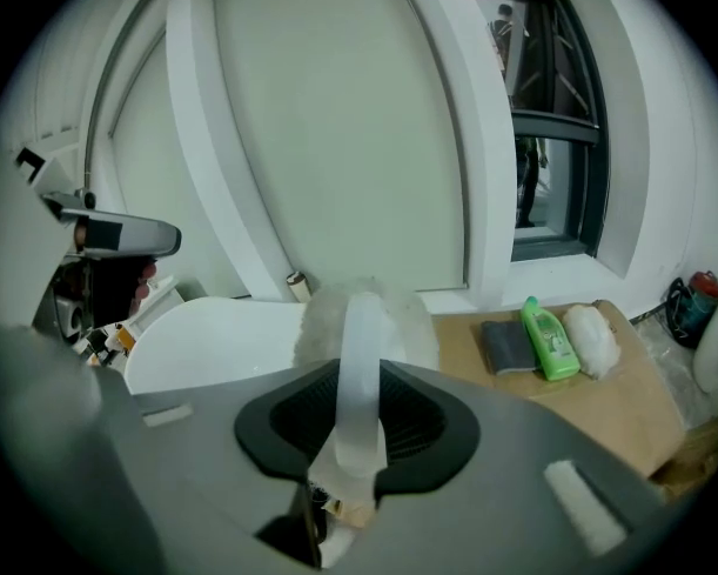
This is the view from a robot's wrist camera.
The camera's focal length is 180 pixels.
Q: whether the white tub near x=212, y=334 is farther from the viewer than the handle near x=362, y=382
Yes or no?
A: Yes
Q: Please compare the point at x=453, y=316 and the point at x=290, y=311 and say which is nearer to the camera.
A: The point at x=453, y=316
Q: Are the camera and the point at x=514, y=258 separated by more than 10 inches? Yes or no?
A: Yes
Q: how far away is the point at x=349, y=366 from the camera in this shot
(Unit: inches)
A: 3.7 inches
Q: how far the white tub near x=212, y=334 from the handle near x=362, y=382
(Unit: inches)
A: 49.9 inches
Q: For this image, determine the depth of the point at x=402, y=255. (Unit: inches)
A: 28.4 inches
Q: What's the depth to the point at x=275, y=153 in inches?
A: 22.0 inches
